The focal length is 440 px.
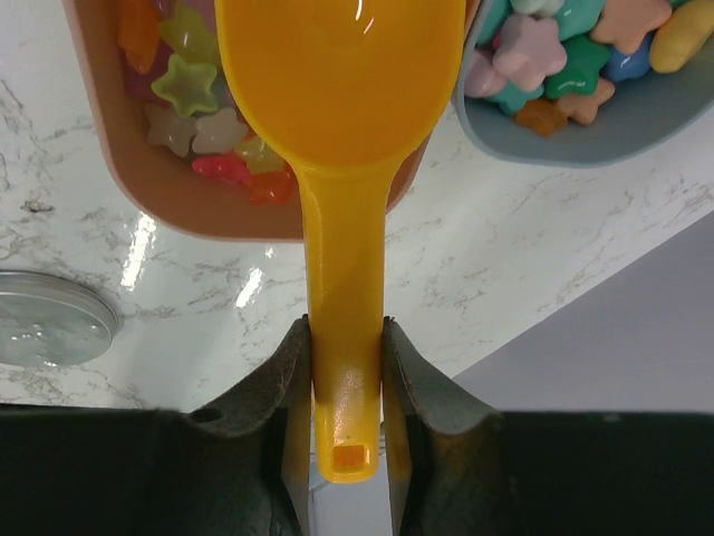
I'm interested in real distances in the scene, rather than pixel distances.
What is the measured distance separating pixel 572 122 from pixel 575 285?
185mm

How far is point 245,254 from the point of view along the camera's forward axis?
242mm

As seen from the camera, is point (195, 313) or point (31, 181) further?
point (195, 313)

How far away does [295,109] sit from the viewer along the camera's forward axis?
8.1 centimetres

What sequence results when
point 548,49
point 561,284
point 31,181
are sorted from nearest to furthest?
point 548,49
point 31,181
point 561,284

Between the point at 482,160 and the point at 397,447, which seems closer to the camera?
the point at 397,447

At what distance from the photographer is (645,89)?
16.7 centimetres

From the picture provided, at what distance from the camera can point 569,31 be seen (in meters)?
0.148

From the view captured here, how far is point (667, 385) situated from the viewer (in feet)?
1.101

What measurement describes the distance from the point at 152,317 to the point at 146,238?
0.075m

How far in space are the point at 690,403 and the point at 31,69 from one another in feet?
1.425

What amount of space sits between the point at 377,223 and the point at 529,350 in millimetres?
395

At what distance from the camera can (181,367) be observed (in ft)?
1.092

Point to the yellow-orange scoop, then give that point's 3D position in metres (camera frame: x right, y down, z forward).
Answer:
[340,67], at (-0.003, -0.036, 0.079)

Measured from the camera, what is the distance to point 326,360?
11.9cm

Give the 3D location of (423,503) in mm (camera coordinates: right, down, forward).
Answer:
(10, 35, 64)

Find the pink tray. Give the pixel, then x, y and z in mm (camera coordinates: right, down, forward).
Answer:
(202, 218), at (-59, -20, 168)

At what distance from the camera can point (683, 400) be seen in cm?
32.5

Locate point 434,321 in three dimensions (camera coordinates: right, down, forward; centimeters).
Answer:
(6.2, 4.0, 33.9)
